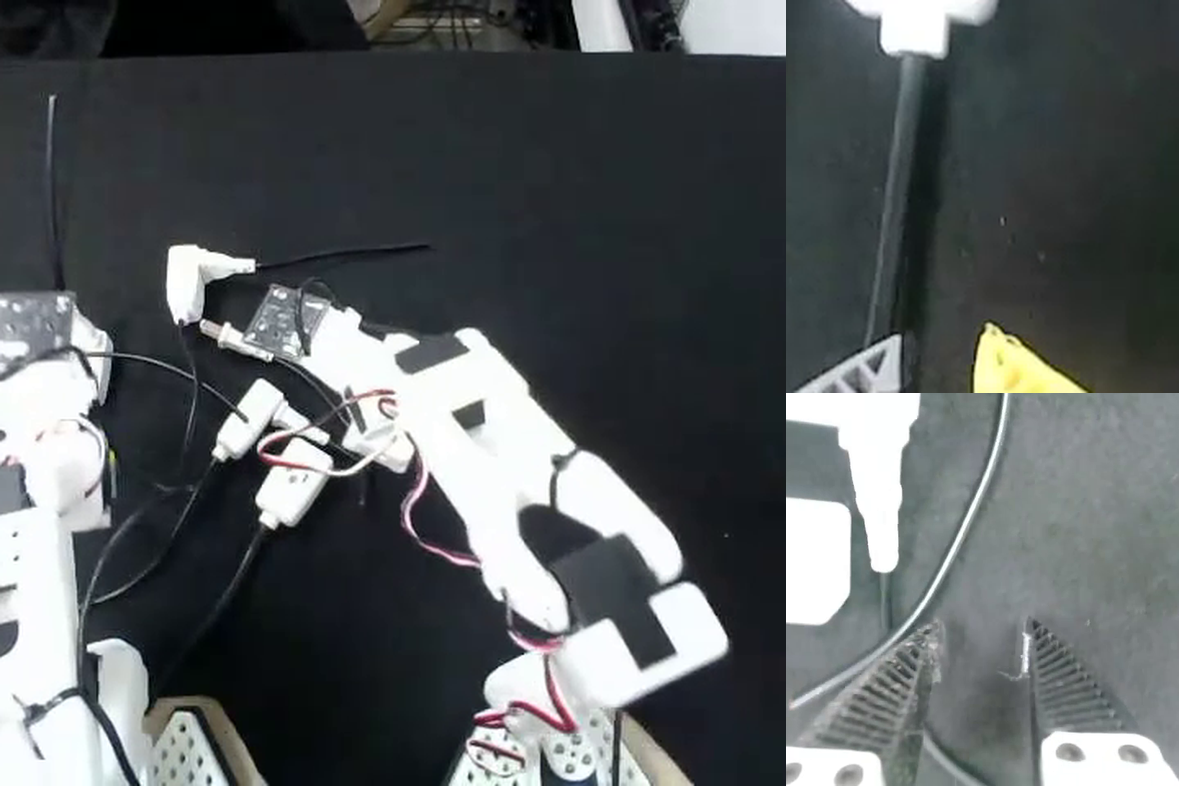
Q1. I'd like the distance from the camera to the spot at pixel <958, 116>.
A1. 16.9 cm.

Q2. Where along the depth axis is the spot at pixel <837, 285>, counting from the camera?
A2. 17.1 cm.

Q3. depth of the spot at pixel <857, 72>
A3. 17.1 cm.

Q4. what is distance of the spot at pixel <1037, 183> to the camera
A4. 16.8 cm.

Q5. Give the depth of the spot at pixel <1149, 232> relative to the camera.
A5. 16.6 cm.

